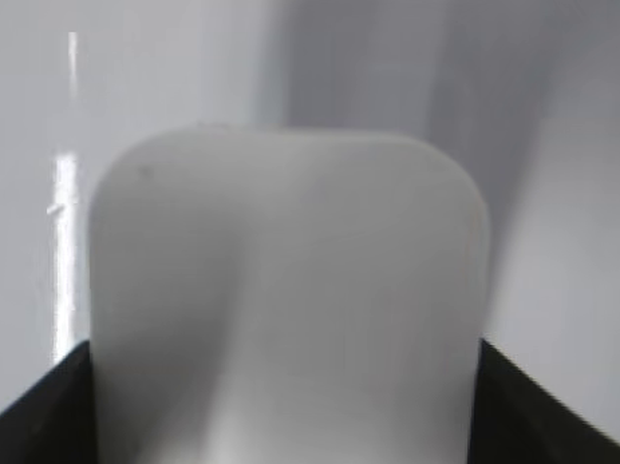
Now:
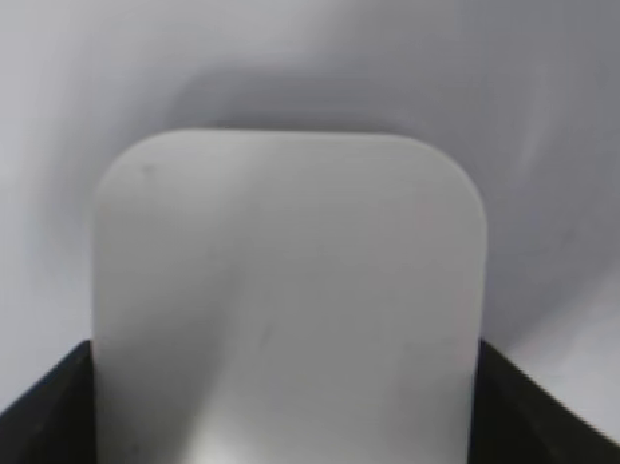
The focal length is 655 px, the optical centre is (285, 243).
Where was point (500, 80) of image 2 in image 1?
out of view
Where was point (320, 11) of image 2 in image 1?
out of view
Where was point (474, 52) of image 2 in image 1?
out of view
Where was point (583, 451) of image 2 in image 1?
on the gripper
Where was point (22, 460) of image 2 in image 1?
on the gripper
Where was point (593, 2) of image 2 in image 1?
out of view
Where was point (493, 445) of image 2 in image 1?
on the gripper
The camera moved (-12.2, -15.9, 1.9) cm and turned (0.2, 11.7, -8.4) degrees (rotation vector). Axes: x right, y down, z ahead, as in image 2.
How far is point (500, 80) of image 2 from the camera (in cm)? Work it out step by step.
Same point in image 1: out of view, so can't triangulate
Depth: about 13.0 cm
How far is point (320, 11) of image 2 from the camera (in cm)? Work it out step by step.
Same point in image 1: out of view, so can't triangulate
Depth: about 12.6 cm
